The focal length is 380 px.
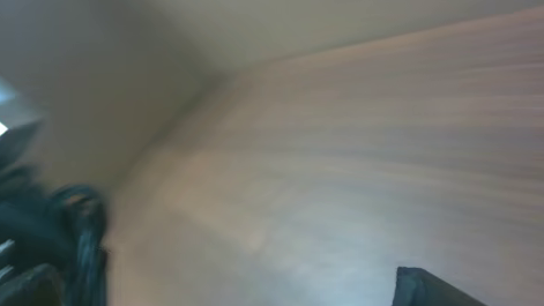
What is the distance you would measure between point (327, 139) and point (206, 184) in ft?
0.753

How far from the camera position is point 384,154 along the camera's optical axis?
1.366 ft

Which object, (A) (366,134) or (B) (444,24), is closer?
(A) (366,134)

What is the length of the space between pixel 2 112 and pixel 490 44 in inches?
18.67

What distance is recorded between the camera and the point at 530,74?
37.4 cm

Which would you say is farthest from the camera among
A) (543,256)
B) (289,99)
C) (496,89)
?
(289,99)

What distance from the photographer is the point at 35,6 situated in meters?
0.831

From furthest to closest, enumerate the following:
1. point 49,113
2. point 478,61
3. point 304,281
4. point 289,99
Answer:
point 49,113 → point 289,99 → point 478,61 → point 304,281

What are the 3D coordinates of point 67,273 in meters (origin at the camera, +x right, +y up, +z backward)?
(-0.133, -0.079, -0.232)

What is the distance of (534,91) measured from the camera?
35.6 centimetres

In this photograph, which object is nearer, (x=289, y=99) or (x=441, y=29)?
(x=441, y=29)

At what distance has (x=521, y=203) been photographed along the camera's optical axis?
290 millimetres

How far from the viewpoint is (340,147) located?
47.2 centimetres

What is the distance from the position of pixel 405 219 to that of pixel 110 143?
2.616 ft

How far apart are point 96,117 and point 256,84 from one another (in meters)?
0.426

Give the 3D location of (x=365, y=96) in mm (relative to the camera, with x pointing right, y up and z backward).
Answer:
(125, 77, -520)

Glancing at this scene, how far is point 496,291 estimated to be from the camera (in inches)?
10.15

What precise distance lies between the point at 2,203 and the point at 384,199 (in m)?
0.314

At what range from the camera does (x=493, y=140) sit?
0.344m

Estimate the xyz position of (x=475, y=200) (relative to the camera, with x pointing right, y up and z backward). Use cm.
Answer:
(16.0, -3.7, -31.3)

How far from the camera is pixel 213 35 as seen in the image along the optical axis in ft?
3.081

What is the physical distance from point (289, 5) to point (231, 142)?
276 mm

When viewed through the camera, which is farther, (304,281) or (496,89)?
(496,89)
